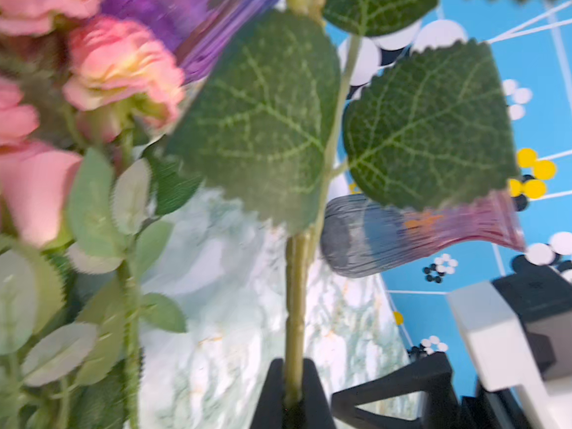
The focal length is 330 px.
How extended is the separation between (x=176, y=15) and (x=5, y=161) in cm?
14.5

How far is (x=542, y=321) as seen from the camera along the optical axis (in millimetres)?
127

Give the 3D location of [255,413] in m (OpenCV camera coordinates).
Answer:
(-0.006, 0.040, 0.075)

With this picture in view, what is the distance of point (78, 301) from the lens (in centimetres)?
18.2

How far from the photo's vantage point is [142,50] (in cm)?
19.6

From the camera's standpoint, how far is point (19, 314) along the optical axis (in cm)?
14.7

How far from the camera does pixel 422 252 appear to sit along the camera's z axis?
0.393 metres

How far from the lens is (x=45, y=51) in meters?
0.179

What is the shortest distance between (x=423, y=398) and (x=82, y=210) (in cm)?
22.2

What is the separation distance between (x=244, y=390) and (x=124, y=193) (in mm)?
193

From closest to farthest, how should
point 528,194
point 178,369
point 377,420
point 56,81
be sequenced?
point 56,81
point 377,420
point 178,369
point 528,194

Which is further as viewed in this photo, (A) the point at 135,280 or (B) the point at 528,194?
(B) the point at 528,194

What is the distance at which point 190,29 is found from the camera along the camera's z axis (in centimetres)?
23.6

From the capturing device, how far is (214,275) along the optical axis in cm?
29.0

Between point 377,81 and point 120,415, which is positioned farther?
point 120,415

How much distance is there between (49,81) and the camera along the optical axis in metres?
0.180

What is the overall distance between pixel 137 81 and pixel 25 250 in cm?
10.4

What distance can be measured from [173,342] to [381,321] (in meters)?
0.399

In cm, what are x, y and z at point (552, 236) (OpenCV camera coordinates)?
(41.1, 3.0, 51.6)

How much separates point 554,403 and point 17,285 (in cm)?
22.2

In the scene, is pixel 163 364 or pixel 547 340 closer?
pixel 547 340

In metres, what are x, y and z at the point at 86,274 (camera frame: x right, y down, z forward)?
(-0.109, 0.030, 0.184)

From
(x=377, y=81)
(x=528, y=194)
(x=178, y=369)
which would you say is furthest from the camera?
(x=528, y=194)
